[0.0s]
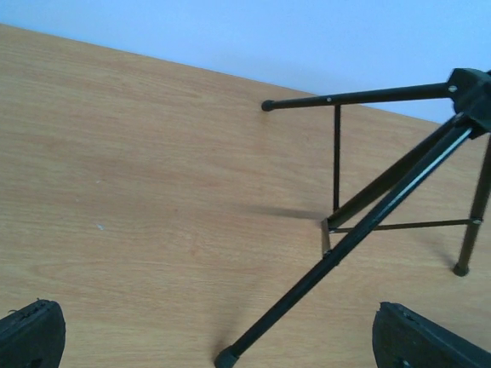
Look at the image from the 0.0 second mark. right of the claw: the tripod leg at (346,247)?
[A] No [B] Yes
B
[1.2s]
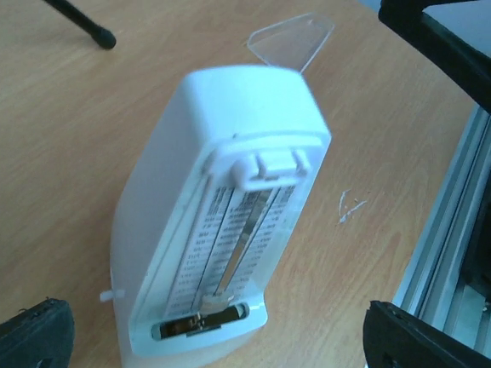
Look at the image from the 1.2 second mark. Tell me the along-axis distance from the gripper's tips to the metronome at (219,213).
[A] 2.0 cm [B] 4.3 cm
A
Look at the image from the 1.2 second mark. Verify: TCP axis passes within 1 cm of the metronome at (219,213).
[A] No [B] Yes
A
